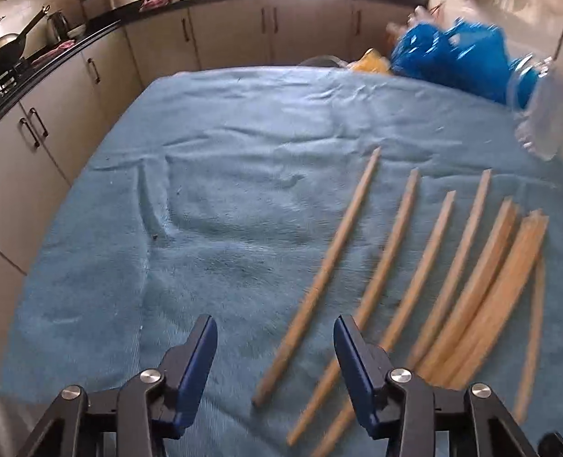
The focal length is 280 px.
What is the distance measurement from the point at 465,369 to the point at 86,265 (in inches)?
11.39

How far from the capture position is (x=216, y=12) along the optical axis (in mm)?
980

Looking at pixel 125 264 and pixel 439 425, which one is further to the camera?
pixel 125 264

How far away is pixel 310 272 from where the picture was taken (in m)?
0.19

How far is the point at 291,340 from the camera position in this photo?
15.5 cm

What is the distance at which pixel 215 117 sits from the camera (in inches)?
11.94

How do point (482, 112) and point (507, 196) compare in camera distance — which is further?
point (482, 112)

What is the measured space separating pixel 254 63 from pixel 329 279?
4.386ft

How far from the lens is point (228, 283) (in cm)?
18.1

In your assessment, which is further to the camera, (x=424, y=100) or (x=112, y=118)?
(x=112, y=118)

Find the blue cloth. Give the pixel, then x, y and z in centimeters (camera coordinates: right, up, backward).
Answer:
(210, 217), at (-5.5, 0.9, -21.4)

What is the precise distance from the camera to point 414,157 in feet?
0.84

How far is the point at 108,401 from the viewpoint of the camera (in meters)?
0.06

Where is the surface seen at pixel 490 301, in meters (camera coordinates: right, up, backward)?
(0.156, -0.051, -0.162)

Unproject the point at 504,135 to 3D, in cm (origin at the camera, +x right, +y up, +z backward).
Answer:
(33.2, 14.6, -30.5)

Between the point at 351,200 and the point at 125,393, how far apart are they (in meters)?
0.20

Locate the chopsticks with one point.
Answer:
[453,278]

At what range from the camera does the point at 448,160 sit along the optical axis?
10.12 inches

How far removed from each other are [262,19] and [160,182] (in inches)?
47.05
